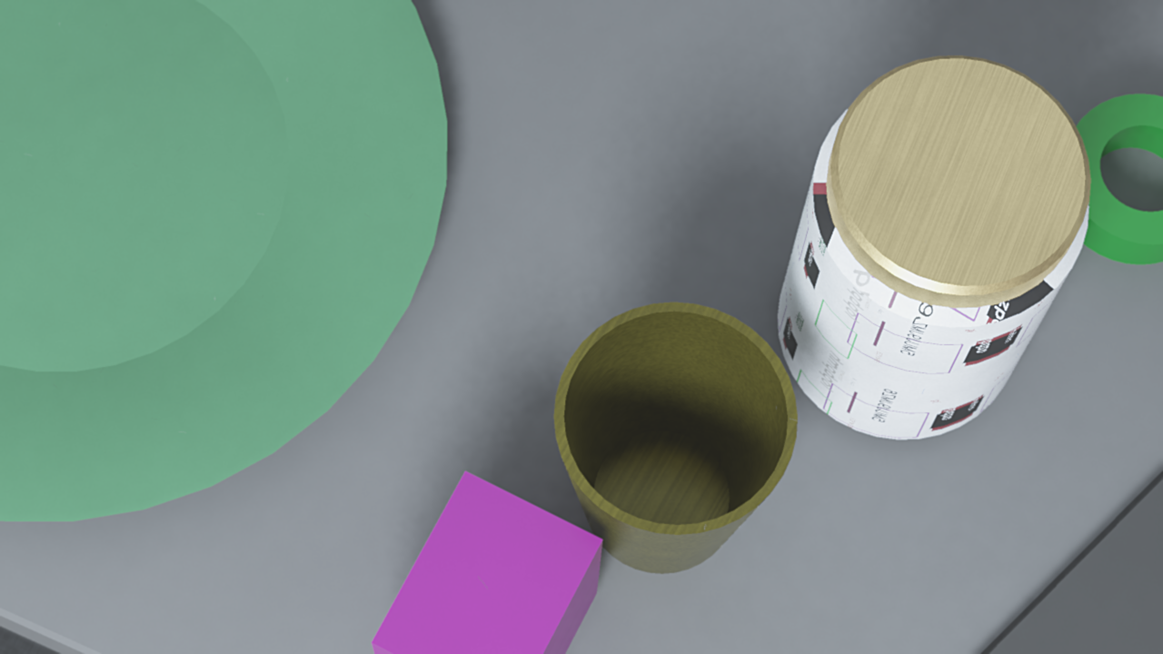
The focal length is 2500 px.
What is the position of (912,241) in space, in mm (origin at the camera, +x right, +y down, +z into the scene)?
(94, -24, 711)

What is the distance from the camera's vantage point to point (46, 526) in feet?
2.686

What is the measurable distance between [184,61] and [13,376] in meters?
0.127

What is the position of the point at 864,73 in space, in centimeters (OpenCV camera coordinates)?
(9.9, -8.9, 87.9)

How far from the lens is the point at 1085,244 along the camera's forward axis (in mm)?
859

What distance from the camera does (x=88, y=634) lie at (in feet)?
2.648

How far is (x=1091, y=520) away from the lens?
82.6cm

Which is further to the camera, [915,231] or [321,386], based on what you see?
[321,386]

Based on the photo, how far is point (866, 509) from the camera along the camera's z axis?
82.6 centimetres

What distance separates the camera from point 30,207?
85.2 cm

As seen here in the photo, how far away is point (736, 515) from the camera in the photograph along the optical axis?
731mm

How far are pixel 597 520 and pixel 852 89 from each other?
20.3 cm

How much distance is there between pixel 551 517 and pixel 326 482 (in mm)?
105

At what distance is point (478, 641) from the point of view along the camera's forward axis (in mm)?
739

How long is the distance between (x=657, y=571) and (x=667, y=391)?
0.060 m

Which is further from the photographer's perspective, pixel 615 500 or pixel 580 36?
pixel 580 36

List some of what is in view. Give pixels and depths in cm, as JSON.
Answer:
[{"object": "cup", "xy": [673, 431], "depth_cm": 82.9}]
